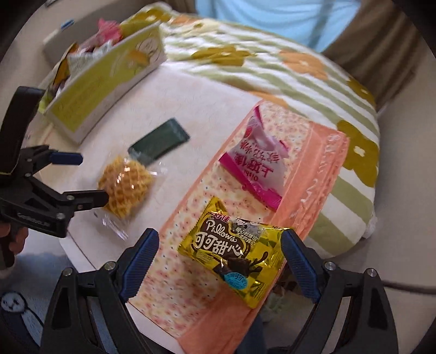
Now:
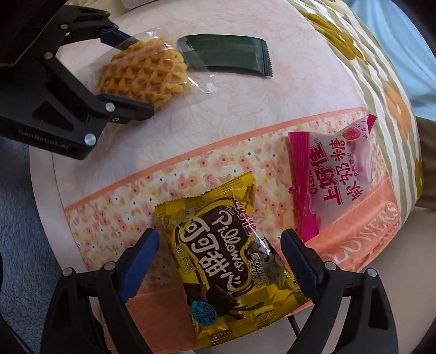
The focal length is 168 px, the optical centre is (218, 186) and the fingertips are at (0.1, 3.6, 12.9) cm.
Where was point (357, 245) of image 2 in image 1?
[314, 181]
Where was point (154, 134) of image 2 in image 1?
[152, 211]
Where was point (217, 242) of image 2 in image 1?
[214, 236]
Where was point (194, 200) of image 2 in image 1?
[193, 229]
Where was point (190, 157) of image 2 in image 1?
[178, 211]
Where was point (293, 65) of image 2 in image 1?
[198, 119]
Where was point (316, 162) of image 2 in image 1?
[243, 163]
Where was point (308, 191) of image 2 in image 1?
[253, 180]
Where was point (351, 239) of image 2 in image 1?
[312, 181]
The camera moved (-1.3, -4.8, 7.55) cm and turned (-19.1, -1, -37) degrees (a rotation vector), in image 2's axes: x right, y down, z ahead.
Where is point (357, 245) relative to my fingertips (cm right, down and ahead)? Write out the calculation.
Same point in image 1: (314, 181)
Lens distortion: too large to triangulate
Depth ≈ 12.1 cm
Right of the camera ≈ 14.4 cm
Down from the camera ≈ 6.2 cm
From the fingertips = (right, down, depth) − fingertips = (14.4, 6.2, 12.1) − (0.1, 3.6, 12.9) = (14.3, 2.6, -0.8) cm
Between the fingers? no
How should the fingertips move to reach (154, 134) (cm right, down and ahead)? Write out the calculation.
Same point in image 1: (152, 211)
Lens distortion: too large to triangulate
Depth ≈ 13.4 cm
Right of the camera ≈ -5.6 cm
Down from the camera ≈ -4.5 cm
From the fingertips = (right, down, depth) − fingertips = (-5.6, -4.5, 13.4) − (0.1, 3.6, 12.9) = (-5.7, -8.1, 0.5) cm
Between the fingers? no
